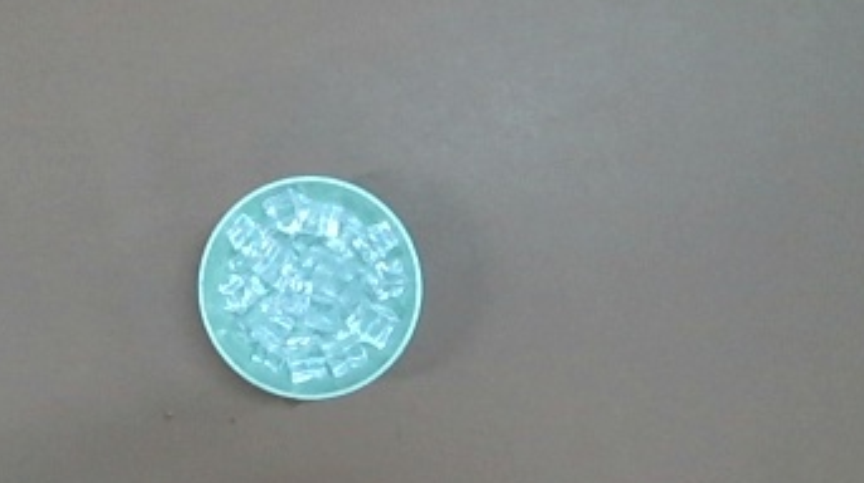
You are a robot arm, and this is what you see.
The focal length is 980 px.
the green bowl width (real):
135 mm.
